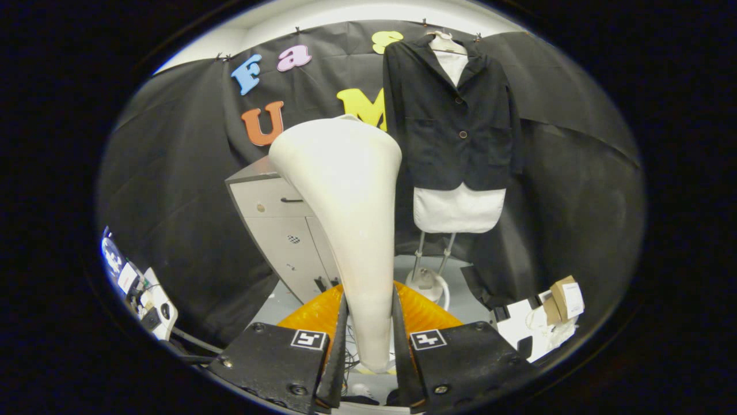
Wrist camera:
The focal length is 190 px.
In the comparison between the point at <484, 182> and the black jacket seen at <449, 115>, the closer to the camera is the black jacket seen at <449, 115>.
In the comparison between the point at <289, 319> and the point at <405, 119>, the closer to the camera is the point at <289, 319>.
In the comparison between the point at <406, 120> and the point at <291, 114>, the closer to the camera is the point at <406, 120>.
